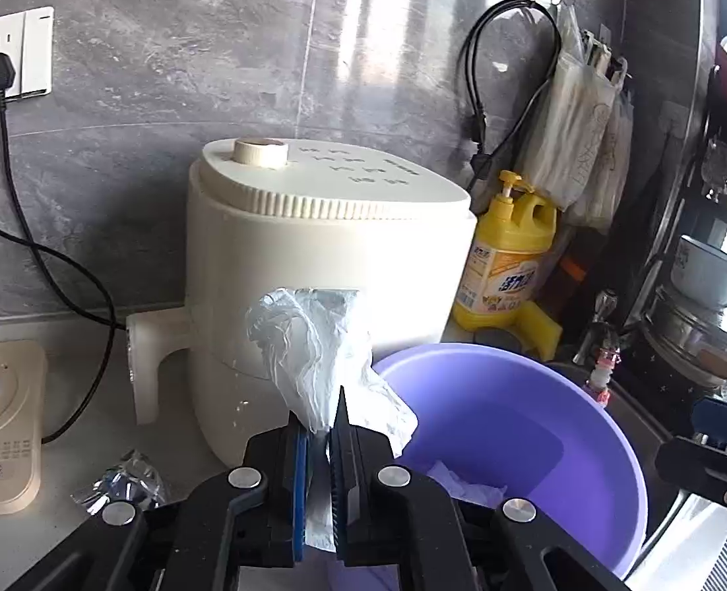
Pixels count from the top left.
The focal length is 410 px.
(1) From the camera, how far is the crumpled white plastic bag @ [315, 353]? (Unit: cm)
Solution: 11.1
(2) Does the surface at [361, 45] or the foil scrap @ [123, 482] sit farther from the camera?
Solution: surface at [361, 45]
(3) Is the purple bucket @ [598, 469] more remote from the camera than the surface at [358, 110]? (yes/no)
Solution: No.
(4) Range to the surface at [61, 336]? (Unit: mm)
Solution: 365
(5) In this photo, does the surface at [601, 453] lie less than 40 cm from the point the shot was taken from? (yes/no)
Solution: Yes.
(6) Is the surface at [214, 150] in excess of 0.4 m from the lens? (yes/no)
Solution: No.
